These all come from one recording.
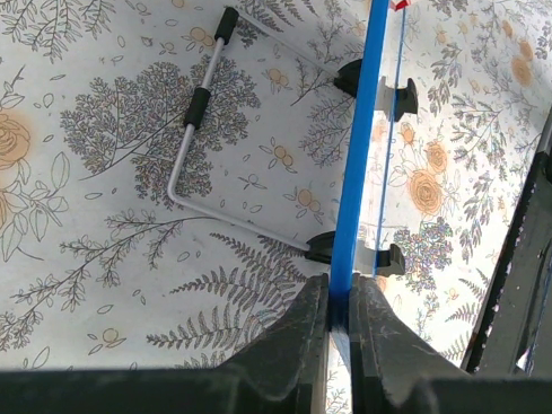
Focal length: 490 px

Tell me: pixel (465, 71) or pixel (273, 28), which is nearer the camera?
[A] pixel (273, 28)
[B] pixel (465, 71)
[A]
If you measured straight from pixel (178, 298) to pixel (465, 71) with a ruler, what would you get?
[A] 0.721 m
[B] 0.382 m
[B]
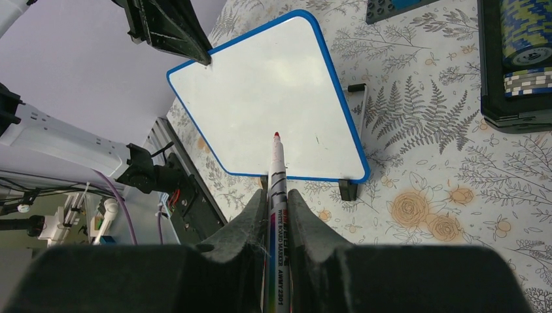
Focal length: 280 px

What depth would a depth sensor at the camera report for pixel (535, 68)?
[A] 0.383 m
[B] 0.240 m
[B]
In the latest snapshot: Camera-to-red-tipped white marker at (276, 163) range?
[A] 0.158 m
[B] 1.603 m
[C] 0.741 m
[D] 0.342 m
[A]
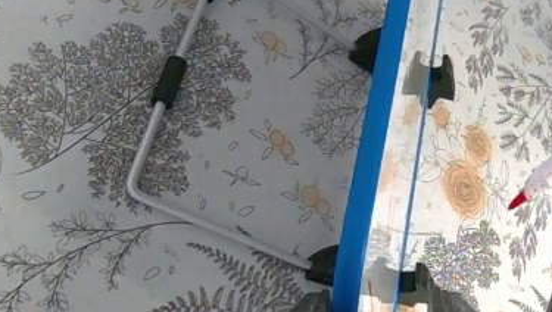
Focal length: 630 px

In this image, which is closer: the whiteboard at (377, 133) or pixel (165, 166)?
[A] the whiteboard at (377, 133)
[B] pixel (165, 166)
[A]
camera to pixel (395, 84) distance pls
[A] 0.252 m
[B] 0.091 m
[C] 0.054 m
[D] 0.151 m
[D]
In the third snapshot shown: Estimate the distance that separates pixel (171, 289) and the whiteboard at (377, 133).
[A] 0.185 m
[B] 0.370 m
[A]
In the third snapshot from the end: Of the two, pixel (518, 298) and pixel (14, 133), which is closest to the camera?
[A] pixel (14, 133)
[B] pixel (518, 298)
[A]
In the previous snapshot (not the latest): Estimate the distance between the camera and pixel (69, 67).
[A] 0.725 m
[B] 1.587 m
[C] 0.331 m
[A]
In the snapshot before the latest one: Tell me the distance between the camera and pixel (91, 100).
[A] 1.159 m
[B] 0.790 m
[B]
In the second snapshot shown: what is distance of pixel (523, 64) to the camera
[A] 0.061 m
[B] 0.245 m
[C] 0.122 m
[B]
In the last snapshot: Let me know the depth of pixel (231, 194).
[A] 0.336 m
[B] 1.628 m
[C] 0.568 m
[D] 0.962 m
[A]
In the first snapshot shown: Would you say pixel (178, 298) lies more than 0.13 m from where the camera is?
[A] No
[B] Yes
[B]
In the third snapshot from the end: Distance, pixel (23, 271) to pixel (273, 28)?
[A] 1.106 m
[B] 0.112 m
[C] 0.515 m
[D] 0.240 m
[D]
